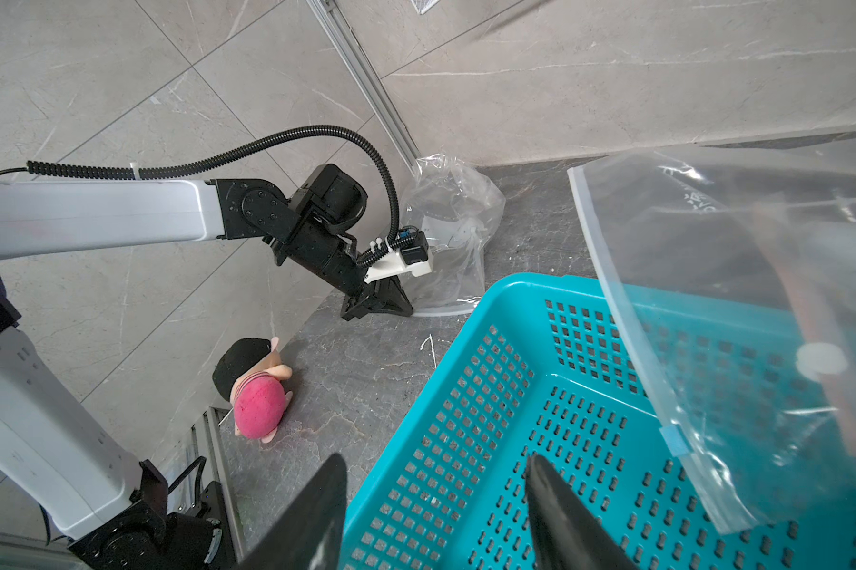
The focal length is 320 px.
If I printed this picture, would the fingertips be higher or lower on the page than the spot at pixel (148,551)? higher
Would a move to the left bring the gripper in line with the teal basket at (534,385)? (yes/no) no
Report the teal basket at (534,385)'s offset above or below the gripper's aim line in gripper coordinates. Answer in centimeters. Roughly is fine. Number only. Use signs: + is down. 14
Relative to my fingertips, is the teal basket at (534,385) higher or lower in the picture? higher
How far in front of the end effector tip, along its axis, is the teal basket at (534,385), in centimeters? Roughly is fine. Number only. 19
